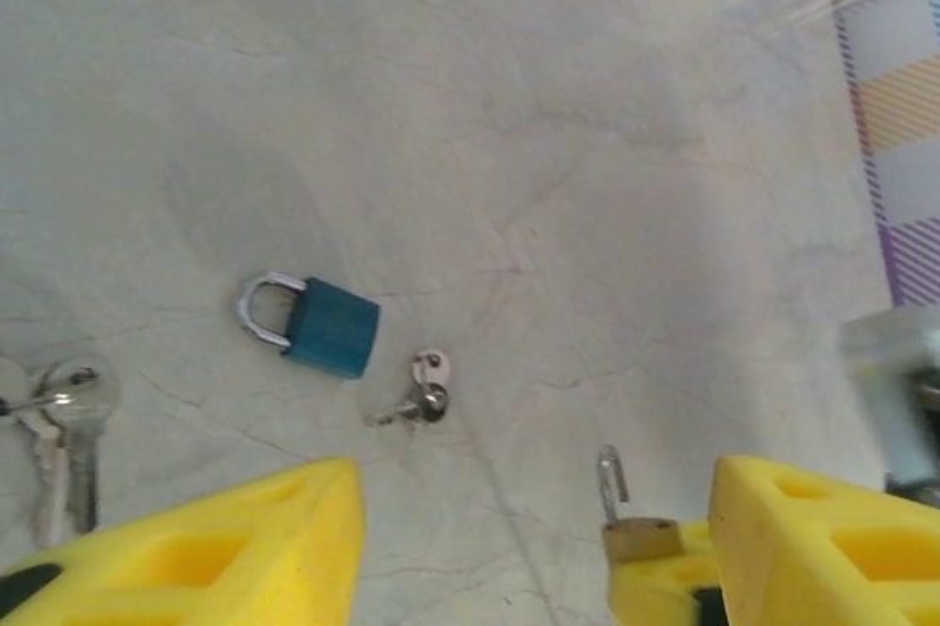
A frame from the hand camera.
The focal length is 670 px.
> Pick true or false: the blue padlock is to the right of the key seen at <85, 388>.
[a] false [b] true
[b] true
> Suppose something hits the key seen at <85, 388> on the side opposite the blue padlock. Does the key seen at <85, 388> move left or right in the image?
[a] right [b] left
[a] right
